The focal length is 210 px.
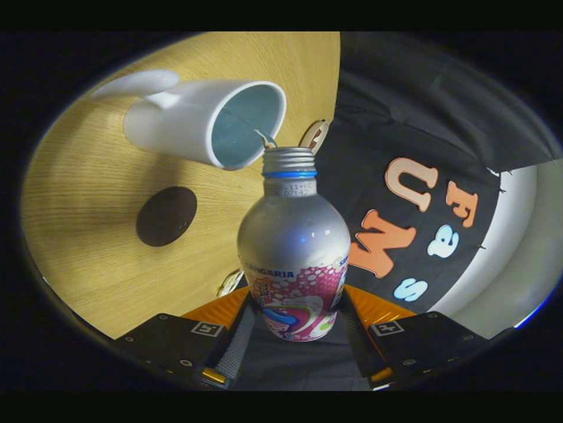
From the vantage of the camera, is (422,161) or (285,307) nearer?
(285,307)

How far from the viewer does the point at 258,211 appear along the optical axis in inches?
3.86

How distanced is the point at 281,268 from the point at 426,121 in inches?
47.59

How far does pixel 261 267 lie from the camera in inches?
3.59

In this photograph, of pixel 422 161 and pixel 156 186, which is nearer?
pixel 156 186

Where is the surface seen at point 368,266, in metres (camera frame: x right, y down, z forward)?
(0.390, 0.321, 0.812)

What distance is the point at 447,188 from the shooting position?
79.6 cm

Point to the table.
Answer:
(88, 194)

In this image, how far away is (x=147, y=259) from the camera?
0.265m

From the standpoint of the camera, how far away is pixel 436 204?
2.607 feet

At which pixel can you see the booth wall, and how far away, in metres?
(417, 147), 0.859 metres

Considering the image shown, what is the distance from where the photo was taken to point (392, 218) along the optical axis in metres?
0.824

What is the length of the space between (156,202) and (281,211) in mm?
232

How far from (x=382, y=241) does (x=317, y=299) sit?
2.779 ft

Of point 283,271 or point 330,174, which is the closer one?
point 283,271

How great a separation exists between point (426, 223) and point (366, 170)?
17.93 inches

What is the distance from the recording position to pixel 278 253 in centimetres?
8.6

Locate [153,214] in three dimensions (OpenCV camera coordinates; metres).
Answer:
(-0.187, 0.002, 0.245)

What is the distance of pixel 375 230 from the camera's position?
82.9cm
